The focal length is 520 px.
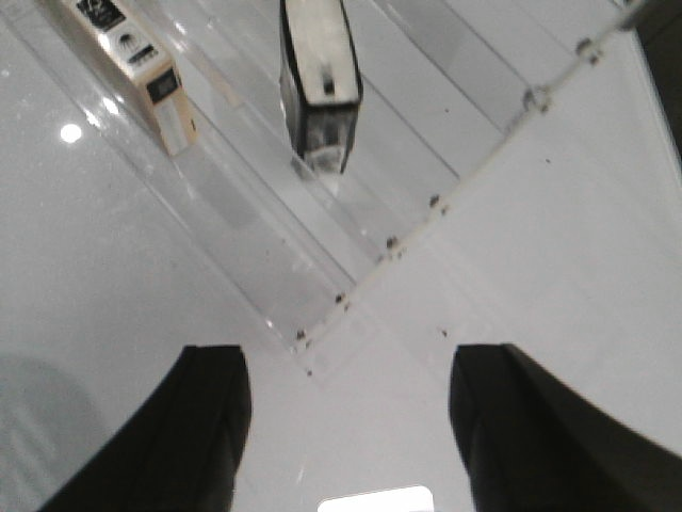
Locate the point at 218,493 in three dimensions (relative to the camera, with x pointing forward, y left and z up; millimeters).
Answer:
(89, 20, -42)

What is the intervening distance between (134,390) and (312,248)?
5.27 inches

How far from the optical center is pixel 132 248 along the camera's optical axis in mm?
324

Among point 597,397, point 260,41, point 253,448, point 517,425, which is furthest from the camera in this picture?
point 260,41

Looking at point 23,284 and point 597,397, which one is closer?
point 23,284

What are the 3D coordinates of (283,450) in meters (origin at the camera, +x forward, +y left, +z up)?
(0.305, 0.031, -0.120)

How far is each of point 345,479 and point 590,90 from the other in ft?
1.057

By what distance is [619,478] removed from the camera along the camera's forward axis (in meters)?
0.067

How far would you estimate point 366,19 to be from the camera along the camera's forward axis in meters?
0.387

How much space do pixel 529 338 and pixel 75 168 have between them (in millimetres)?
308

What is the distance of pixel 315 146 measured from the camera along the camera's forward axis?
233 millimetres

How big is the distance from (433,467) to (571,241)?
0.574ft

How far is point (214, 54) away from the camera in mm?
363

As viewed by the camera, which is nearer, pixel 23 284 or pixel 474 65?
pixel 23 284

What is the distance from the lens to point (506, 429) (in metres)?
0.087

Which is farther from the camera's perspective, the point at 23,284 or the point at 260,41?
the point at 260,41

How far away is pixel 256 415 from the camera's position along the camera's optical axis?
308mm

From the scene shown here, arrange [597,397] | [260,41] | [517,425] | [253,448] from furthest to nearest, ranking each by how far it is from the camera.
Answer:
[260,41] > [597,397] > [253,448] > [517,425]

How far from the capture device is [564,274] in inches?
13.87

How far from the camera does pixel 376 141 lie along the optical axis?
0.362 m

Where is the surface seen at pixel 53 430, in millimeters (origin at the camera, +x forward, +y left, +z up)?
(294, 158, -104)

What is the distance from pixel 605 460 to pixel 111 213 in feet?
1.036

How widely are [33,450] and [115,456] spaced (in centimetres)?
26.2
